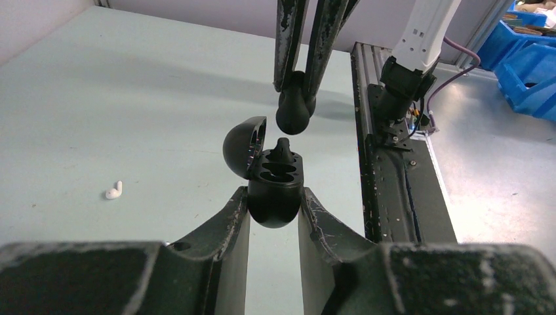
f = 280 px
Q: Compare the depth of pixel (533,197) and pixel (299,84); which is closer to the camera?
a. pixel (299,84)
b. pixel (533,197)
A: a. pixel (299,84)
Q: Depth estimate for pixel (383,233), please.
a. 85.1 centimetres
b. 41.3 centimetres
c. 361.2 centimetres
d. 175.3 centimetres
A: b. 41.3 centimetres
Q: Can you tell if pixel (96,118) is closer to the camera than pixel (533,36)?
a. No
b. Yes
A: b. Yes
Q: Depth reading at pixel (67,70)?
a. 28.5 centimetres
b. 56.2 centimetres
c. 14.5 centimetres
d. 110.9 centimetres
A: b. 56.2 centimetres
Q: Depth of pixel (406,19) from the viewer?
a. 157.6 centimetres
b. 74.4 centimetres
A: b. 74.4 centimetres
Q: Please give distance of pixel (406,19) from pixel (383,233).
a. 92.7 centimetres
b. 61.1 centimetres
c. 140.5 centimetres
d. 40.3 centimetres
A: b. 61.1 centimetres
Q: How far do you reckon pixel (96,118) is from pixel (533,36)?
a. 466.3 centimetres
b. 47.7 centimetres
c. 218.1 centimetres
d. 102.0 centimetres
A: d. 102.0 centimetres
